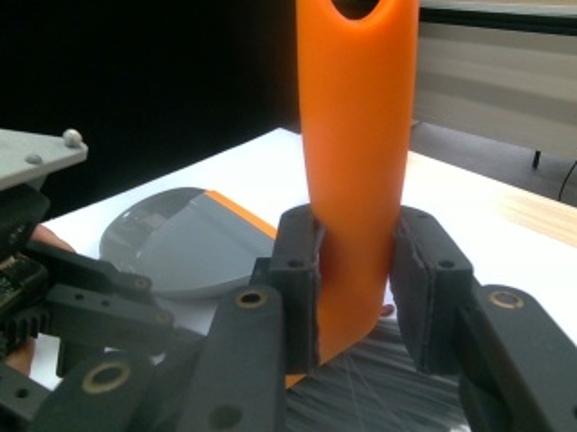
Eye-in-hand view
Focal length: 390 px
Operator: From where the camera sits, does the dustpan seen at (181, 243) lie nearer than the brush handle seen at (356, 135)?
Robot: no
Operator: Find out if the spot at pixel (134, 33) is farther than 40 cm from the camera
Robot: yes
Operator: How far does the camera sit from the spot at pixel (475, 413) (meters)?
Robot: 0.064 m
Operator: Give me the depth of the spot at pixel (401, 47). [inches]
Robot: 3.0 in
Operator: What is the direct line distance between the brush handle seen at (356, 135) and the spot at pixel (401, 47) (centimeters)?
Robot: 1.9 cm
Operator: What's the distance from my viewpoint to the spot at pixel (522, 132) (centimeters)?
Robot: 129.1 cm
